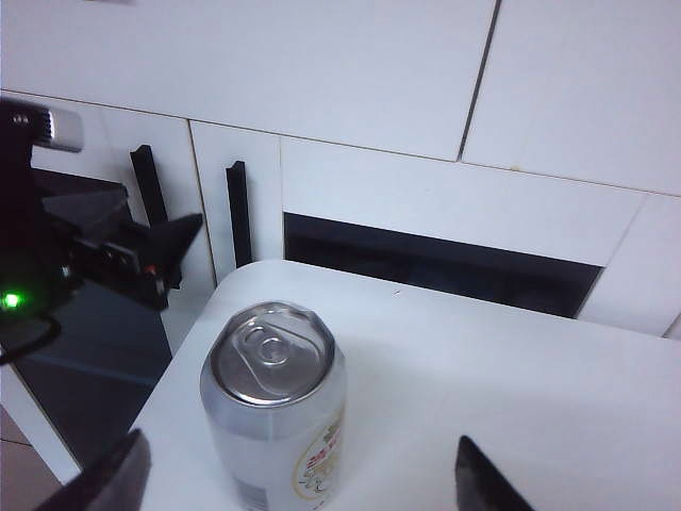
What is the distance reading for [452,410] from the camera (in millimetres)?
321

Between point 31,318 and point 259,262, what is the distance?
172mm

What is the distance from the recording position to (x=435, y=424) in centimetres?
31.3

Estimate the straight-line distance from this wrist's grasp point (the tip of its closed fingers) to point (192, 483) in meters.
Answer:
0.21

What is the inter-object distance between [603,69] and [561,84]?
0.02m

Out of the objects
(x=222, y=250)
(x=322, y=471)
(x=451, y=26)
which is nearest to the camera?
(x=322, y=471)

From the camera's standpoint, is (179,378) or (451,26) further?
(179,378)

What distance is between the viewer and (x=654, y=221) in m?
0.34

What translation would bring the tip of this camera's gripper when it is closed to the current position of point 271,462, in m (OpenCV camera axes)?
(-0.022, 0.049, 0.104)

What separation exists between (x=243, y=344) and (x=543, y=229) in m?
0.25

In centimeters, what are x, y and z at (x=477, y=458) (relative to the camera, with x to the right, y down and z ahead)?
(2.6, 4.0, 9.6)

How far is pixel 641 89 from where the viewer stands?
28.5cm

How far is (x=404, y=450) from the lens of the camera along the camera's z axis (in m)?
0.30

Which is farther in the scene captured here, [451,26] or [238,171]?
[238,171]

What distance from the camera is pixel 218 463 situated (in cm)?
28.3

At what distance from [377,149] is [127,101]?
18.9 cm

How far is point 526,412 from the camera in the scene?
32.5cm

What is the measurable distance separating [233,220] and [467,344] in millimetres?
210

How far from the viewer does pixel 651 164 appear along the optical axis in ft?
1.03

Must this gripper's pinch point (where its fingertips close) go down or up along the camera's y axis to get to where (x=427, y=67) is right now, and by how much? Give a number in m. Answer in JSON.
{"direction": "up", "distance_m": 0.153}

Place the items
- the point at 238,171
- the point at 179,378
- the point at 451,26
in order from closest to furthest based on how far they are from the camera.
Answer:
the point at 451,26, the point at 179,378, the point at 238,171

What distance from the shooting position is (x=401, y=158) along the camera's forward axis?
0.35 meters

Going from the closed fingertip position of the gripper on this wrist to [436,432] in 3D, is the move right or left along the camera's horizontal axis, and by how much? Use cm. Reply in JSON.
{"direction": "right", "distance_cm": 6.6}

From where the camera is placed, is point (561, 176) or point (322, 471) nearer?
point (322, 471)

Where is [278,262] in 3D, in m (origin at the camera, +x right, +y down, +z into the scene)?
(-0.059, 0.007, 0.419)

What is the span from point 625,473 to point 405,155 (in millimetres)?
247

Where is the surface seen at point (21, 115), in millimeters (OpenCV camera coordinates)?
(-176, -75, 262)
